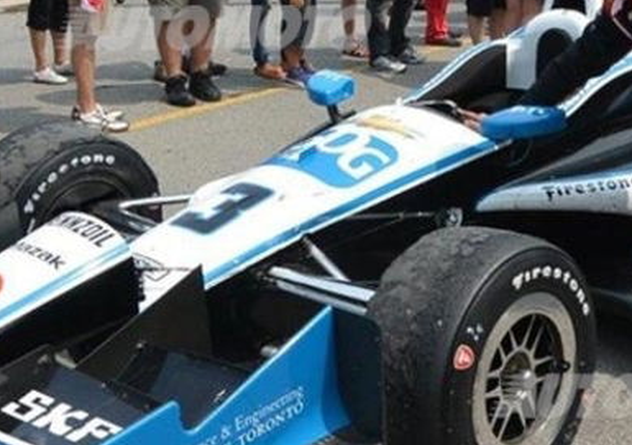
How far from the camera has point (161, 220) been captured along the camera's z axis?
4527mm

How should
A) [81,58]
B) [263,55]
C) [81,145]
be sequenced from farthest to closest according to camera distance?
1. [263,55]
2. [81,58]
3. [81,145]

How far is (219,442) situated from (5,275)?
834mm

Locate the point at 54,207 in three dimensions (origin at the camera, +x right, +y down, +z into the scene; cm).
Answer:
(-84, -5, 437)

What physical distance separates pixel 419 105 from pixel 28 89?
498cm

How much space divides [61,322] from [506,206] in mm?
1591

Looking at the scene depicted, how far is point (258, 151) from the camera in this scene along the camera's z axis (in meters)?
7.35

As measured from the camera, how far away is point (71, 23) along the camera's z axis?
809 centimetres

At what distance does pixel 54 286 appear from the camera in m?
3.50

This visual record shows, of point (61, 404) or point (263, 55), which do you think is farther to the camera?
point (263, 55)

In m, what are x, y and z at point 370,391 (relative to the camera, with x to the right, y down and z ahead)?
(0.14, 0.43, 3.39)

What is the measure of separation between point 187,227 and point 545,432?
3.92 feet

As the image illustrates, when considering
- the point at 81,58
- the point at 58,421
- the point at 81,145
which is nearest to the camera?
the point at 58,421

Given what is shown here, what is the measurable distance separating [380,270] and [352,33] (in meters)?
6.14

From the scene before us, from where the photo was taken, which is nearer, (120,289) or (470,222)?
(120,289)

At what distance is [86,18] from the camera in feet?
25.7

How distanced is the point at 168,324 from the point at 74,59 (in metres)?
4.57

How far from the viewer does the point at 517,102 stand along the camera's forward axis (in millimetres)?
4847

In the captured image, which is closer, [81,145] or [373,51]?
[81,145]

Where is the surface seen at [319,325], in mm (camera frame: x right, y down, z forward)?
(9, 260, 3333)

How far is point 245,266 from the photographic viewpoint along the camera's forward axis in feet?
12.5

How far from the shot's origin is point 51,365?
332 centimetres

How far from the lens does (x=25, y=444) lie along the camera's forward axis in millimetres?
2998
